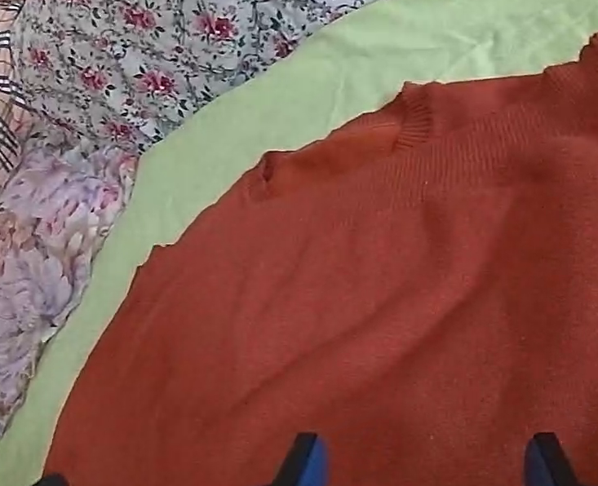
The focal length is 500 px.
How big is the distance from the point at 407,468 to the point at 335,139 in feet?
0.86

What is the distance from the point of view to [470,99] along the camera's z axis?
0.30 m

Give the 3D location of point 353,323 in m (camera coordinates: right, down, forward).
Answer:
(0.025, 0.038, 0.233)

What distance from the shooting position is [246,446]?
0.22 meters

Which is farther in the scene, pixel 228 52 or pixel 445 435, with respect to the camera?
pixel 228 52

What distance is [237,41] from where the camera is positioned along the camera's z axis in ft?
1.81

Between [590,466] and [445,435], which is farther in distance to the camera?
[445,435]

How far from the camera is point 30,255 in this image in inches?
26.42

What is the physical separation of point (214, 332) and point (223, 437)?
0.248 ft

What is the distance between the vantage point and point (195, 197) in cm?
53.0

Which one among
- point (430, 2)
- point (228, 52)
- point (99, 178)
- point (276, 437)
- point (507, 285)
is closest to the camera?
point (507, 285)

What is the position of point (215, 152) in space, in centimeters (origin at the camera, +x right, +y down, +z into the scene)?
(-9.5, -10.1, 55.0)

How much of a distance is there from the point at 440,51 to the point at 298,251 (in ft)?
0.66

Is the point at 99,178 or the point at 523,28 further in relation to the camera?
the point at 99,178

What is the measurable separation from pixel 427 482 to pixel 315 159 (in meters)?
0.27

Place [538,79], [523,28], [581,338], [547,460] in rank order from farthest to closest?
[523,28]
[538,79]
[581,338]
[547,460]

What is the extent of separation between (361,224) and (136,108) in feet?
1.68

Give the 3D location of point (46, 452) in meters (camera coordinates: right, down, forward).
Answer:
(-0.280, 0.201, 0.452)

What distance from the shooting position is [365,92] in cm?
40.4

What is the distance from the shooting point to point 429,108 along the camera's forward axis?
320 mm

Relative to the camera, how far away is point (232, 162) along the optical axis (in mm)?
508

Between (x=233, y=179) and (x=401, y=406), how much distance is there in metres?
0.34

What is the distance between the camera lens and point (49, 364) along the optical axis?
0.61 meters
